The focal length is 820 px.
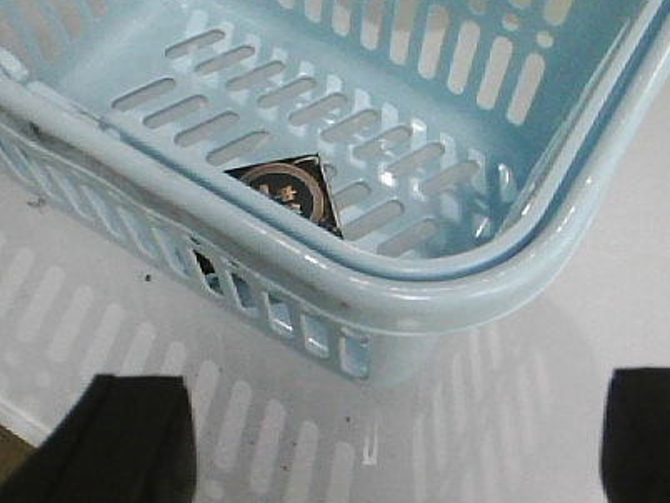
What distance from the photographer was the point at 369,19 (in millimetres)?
463

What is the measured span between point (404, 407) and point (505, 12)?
19.9cm

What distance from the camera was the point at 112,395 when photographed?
0.107m

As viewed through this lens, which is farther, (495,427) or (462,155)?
(462,155)

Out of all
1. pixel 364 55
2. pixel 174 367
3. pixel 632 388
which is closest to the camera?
pixel 632 388

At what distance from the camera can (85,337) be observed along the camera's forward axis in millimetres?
417

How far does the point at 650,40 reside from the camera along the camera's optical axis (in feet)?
0.900

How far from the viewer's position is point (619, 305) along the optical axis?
43.2 cm

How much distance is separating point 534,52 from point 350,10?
11.0 cm

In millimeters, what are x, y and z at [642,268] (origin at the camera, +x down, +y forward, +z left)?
(10, 442, -168)

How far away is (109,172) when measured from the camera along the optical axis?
0.828 ft

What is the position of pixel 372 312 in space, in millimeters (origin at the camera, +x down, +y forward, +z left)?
(17, 230, -11)

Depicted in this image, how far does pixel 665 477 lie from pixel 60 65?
43.9 centimetres

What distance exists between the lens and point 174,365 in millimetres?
412

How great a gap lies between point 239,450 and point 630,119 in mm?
237

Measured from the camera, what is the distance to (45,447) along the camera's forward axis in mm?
96

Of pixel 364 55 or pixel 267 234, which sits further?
pixel 364 55

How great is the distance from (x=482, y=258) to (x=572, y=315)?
0.704ft

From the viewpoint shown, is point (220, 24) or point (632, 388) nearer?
point (632, 388)

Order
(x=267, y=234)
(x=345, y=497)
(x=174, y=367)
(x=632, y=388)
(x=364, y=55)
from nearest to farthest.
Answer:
(x=632, y=388) < (x=267, y=234) < (x=345, y=497) < (x=174, y=367) < (x=364, y=55)

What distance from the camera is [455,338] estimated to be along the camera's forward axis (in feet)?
1.381

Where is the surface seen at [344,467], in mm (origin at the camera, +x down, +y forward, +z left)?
(101, 391, -5)

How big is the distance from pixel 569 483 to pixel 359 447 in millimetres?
101
